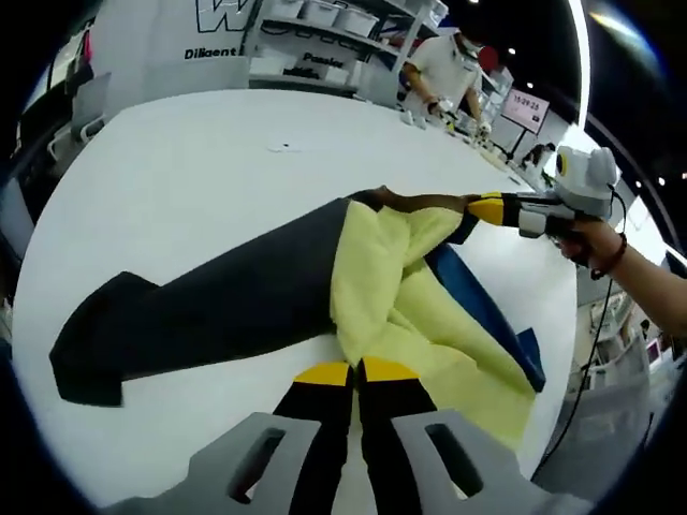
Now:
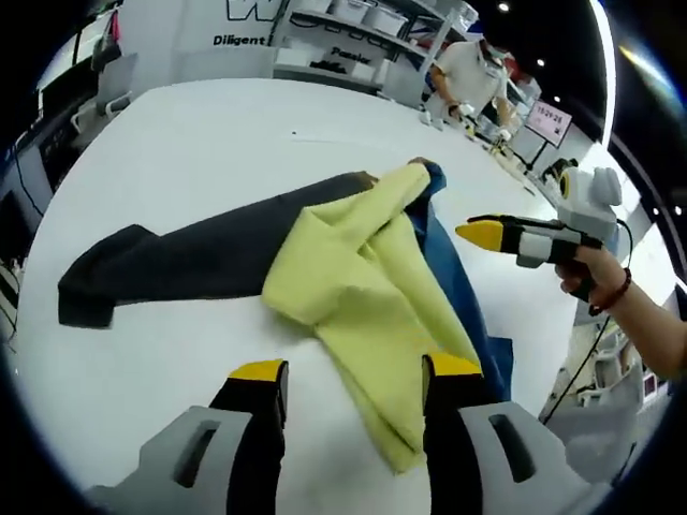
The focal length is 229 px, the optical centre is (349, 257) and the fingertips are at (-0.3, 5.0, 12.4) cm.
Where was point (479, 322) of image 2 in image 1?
[502, 321]
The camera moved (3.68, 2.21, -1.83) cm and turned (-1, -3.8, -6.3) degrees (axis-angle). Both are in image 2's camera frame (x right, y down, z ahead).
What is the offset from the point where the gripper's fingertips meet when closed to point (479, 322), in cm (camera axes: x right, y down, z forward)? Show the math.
Same point in image 1: (502, 321)
Lens distortion: too large to triangulate
Depth by eye ≈ 21.0 cm
Right of the camera ≈ 14.0 cm
Down from the camera ≈ 7.0 cm
From the fingertips = (right, down, depth) − fingertips = (14.0, 7.0, 21.0) − (-0.3, 5.0, 12.4) = (14.3, 2.0, 8.6) cm
Is that point where the fingertips would close? no
